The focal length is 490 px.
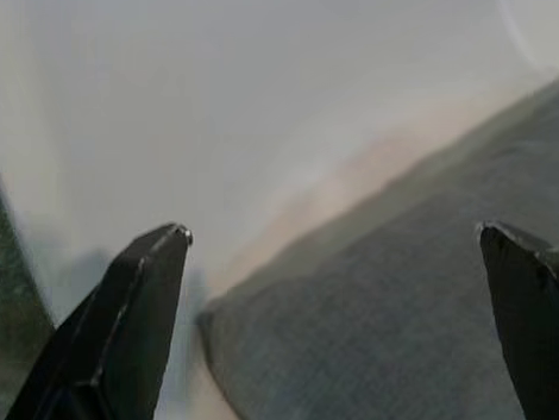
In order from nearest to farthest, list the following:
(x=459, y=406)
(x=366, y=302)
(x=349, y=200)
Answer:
1. (x=459, y=406)
2. (x=366, y=302)
3. (x=349, y=200)

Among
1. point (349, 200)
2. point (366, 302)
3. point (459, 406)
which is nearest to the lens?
point (459, 406)

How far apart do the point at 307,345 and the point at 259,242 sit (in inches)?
2.73

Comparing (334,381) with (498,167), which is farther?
(498,167)

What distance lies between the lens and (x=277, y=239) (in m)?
0.290

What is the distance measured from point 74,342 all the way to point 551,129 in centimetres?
37.0

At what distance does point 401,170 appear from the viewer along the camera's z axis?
335 mm

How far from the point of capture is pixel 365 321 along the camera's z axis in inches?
9.49

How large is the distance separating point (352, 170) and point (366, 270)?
71mm

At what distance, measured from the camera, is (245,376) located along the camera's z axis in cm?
24.4

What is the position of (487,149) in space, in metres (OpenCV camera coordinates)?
(0.152, -0.044, 0.352)

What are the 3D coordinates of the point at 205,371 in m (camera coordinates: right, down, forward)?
(-0.035, 0.076, 0.239)

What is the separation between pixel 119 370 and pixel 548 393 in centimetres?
7.0

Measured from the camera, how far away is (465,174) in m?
0.336

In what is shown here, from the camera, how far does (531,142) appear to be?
1.132 feet

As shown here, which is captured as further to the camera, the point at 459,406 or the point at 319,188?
the point at 319,188

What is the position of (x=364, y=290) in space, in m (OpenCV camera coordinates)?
(0.045, 0.042, 0.258)

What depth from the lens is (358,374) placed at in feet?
0.736

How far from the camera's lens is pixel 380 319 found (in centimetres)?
24.1

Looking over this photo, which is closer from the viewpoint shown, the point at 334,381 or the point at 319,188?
the point at 334,381

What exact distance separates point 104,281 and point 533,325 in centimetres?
7.5

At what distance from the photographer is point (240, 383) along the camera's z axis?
24.4 centimetres

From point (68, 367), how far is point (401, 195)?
284 mm
